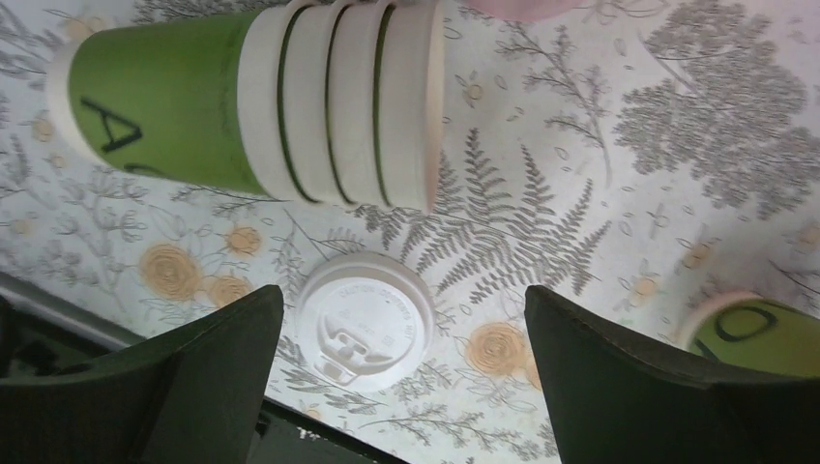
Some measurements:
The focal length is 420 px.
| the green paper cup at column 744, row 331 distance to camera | 22 centimeters |
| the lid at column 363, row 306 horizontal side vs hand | left |
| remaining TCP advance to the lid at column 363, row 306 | 4 centimeters |
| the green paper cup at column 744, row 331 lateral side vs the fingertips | right |
